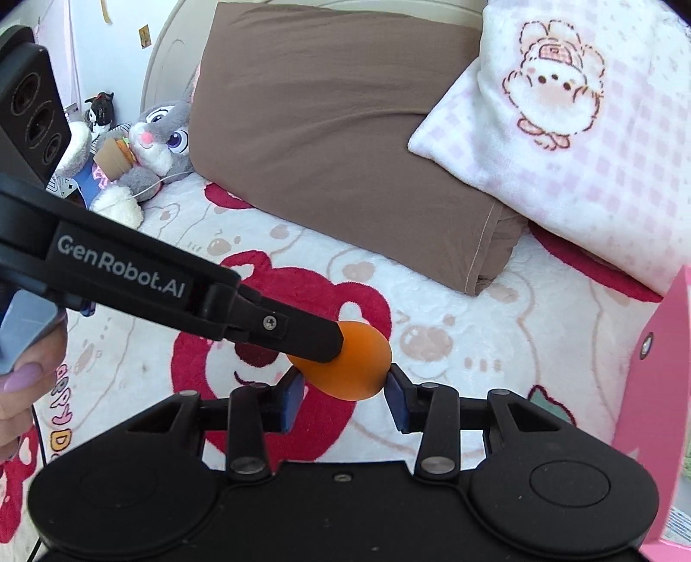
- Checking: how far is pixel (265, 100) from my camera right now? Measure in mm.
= 400
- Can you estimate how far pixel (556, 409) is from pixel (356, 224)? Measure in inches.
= 11
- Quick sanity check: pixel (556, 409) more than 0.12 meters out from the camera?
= yes
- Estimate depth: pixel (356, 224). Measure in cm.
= 36
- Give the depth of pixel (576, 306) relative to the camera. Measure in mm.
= 256
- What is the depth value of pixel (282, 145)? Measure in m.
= 0.40
